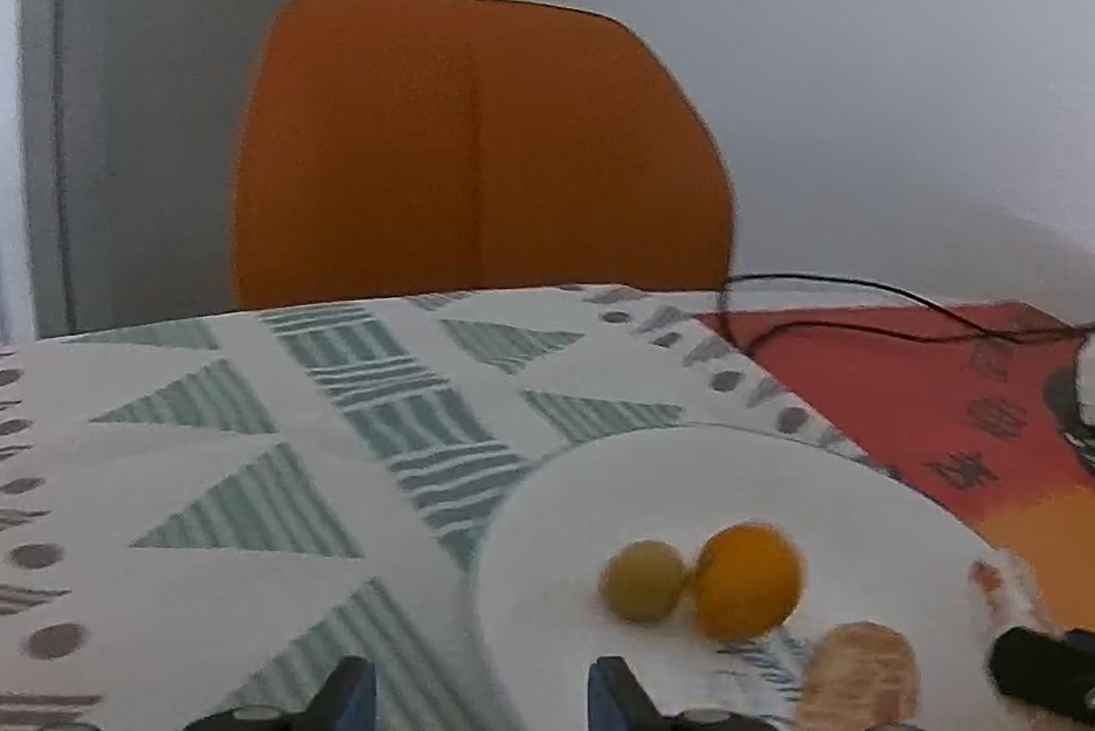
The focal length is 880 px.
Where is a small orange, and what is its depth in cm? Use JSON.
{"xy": [750, 574], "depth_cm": 26.3}
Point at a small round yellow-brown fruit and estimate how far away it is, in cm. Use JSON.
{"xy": [646, 579], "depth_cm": 27.5}
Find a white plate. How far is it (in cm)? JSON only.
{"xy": [887, 558], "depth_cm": 30.1}
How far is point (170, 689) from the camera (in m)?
0.237
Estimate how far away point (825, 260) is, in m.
0.999
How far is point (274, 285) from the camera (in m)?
0.606
